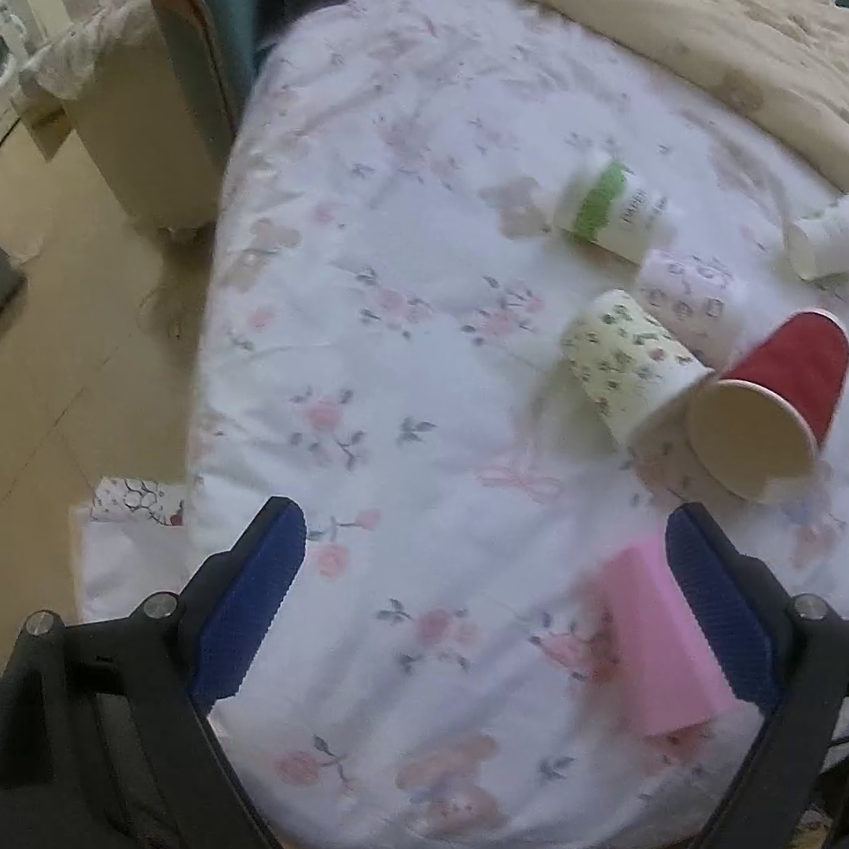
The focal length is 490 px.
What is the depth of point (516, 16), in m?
0.54
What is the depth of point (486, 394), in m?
0.29
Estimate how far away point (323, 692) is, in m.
0.18
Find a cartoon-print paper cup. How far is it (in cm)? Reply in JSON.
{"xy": [631, 367], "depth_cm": 24.2}
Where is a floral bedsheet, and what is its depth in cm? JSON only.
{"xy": [426, 718], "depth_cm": 19.1}
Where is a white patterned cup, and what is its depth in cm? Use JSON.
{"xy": [692, 295], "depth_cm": 27.0}
